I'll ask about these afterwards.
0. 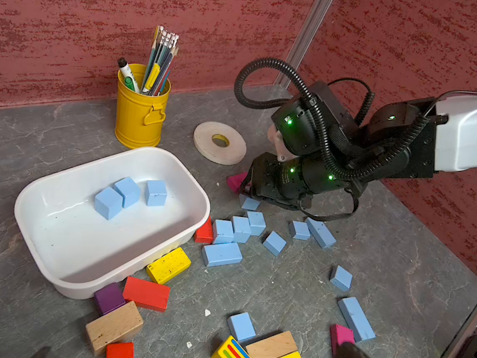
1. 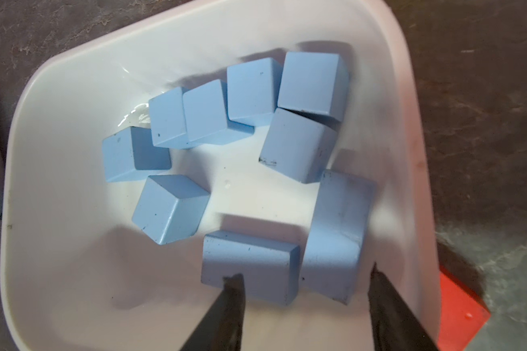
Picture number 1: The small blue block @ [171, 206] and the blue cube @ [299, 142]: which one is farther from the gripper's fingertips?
small blue block
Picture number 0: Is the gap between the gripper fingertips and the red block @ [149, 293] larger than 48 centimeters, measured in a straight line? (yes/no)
No.
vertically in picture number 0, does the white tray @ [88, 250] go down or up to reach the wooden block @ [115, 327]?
down
